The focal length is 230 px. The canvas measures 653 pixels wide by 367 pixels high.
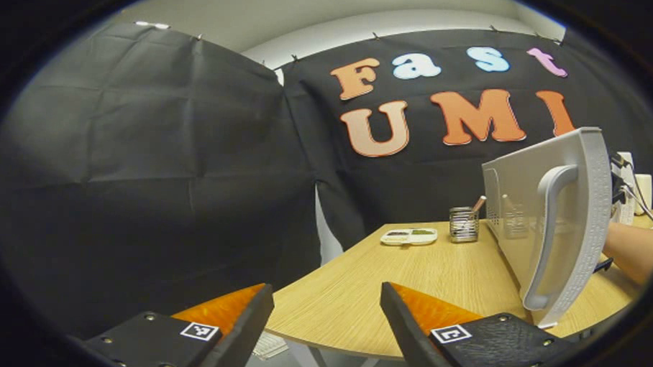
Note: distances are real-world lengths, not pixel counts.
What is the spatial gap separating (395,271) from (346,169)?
78.5 centimetres

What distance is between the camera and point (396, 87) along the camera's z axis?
3.206ft

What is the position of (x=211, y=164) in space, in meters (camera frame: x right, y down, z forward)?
(-0.416, -0.085, 0.754)

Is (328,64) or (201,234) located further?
(328,64)

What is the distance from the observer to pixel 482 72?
75.0cm

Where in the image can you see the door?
(546, 223)

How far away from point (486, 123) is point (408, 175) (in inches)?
17.91

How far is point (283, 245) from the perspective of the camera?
37.81 inches

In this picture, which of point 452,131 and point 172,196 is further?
point 452,131

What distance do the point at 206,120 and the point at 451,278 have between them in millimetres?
940

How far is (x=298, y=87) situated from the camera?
1.249 meters

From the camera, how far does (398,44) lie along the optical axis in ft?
3.132

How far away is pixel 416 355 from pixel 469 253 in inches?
18.41

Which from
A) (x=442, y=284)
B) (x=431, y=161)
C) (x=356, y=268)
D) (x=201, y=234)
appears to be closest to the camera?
(x=442, y=284)

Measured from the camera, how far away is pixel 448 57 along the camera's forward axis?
840 millimetres

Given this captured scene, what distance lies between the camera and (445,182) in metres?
0.900

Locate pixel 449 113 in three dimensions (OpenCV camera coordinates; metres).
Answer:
(0.534, -0.357, 0.855)

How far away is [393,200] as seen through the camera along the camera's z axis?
103.0 cm
